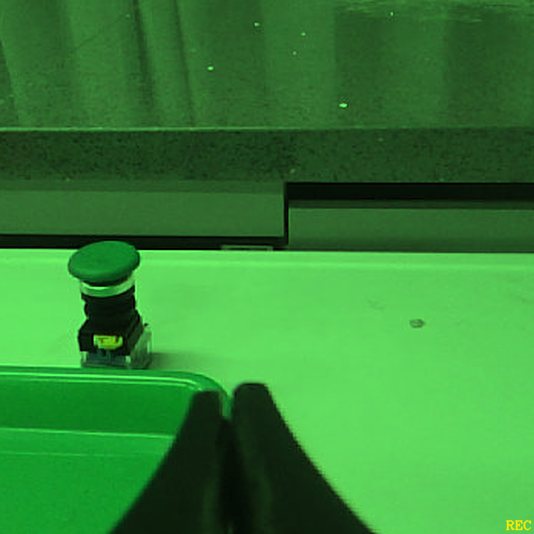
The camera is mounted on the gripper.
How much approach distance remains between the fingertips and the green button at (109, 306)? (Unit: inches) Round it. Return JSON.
{"value_in": 10}
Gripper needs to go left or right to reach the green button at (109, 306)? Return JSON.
{"value": "left"}
